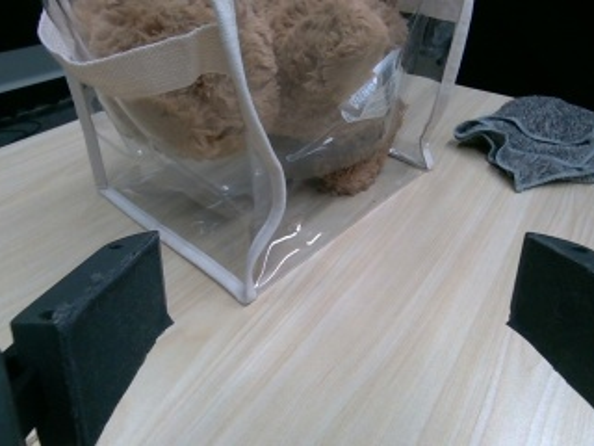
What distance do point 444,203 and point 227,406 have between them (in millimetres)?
254

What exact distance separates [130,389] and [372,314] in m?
0.15

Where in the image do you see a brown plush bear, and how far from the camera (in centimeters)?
(188,119), 22.9 centimeters

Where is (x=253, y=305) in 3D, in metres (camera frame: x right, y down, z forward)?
(-0.029, 0.056, 0.273)

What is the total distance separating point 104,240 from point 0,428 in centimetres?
30.1

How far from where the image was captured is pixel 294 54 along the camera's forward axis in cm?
24.6

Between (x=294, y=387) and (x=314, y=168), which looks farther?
(x=314, y=168)

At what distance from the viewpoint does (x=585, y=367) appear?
7.4cm

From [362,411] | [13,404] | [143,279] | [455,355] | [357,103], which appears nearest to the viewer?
[13,404]

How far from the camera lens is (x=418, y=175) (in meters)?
0.40

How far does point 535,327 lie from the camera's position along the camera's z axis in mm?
87

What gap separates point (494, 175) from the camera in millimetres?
400

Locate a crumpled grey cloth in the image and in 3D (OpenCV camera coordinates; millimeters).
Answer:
[550, 140], at (265, -86, 415)

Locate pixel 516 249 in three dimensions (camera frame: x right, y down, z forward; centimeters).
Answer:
(17.5, 2.1, 31.7)

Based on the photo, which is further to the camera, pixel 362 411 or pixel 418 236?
pixel 418 236

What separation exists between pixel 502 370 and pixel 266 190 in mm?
177

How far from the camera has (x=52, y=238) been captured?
0.33m

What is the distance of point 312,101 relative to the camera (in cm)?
27.1

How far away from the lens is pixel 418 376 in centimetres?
23.3
